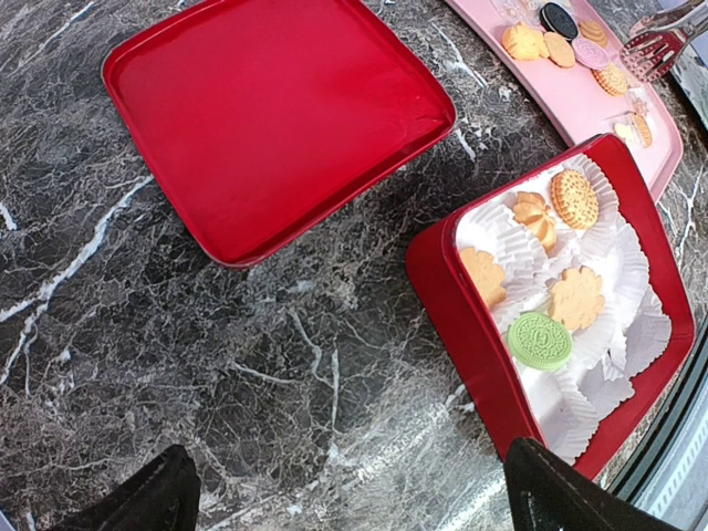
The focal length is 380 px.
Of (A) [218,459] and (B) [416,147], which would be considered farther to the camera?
(B) [416,147]

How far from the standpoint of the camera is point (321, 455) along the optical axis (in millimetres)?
199

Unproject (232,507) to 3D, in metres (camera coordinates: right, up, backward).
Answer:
(-0.065, -0.139, -0.184)

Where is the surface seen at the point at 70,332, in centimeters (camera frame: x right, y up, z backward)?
(-16.0, -3.8, -17.9)

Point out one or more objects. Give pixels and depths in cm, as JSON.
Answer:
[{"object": "green cookie", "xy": [539, 340], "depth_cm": 21.5}, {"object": "black cookie", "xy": [558, 20], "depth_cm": 28.5}]

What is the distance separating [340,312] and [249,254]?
0.060 metres

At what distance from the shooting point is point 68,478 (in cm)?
16.4

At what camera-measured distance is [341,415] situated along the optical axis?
20.5cm

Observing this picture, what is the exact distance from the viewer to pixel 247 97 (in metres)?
0.220

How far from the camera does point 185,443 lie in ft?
0.607

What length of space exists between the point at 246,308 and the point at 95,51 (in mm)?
220

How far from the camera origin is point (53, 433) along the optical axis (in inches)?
6.57

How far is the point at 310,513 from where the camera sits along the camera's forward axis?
192mm

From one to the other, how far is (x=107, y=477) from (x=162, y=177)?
182 mm

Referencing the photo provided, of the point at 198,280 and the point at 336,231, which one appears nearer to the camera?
the point at 198,280

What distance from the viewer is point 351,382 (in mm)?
209

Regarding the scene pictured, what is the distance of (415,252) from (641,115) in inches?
13.34
